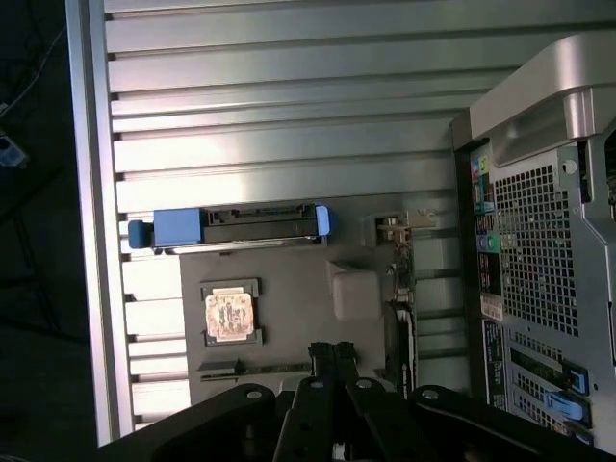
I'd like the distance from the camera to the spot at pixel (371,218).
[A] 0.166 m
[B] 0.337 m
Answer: [B] 0.337 m
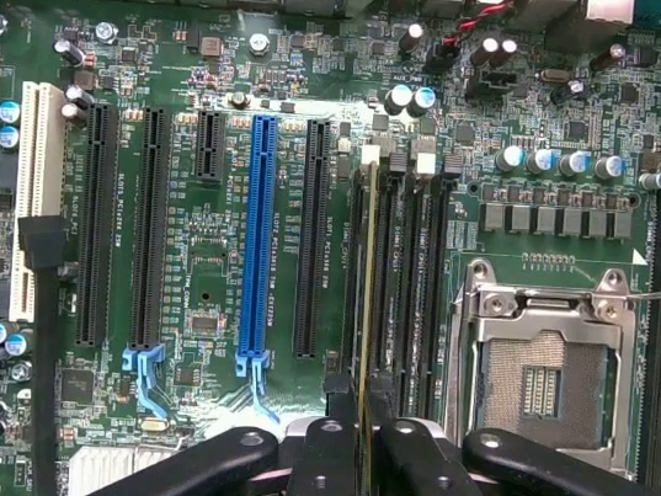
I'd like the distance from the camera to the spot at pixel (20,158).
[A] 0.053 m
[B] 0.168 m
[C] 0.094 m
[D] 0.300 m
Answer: [B] 0.168 m
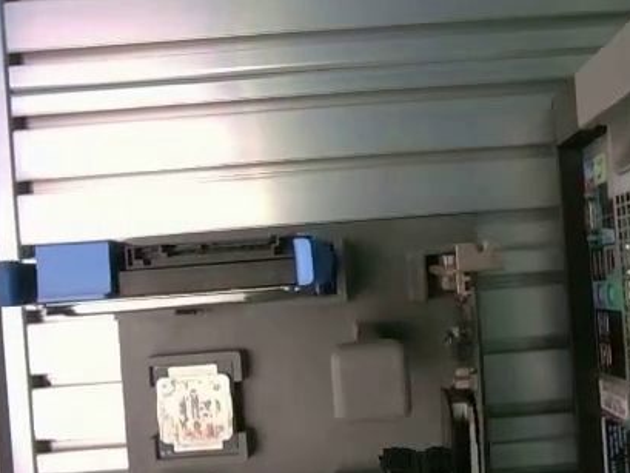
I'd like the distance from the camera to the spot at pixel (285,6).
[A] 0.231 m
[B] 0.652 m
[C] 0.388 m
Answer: [C] 0.388 m
